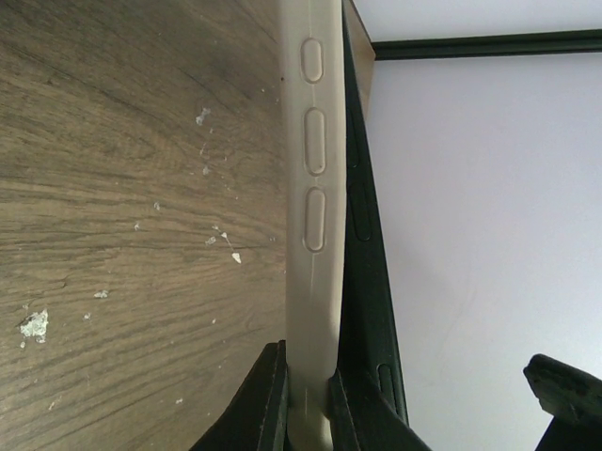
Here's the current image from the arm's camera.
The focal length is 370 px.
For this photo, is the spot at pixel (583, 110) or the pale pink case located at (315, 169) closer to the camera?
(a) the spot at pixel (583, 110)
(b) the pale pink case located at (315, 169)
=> b
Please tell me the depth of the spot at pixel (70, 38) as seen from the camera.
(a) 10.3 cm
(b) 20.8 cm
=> b
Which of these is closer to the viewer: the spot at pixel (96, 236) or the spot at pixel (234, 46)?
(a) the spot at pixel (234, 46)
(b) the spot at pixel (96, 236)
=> b
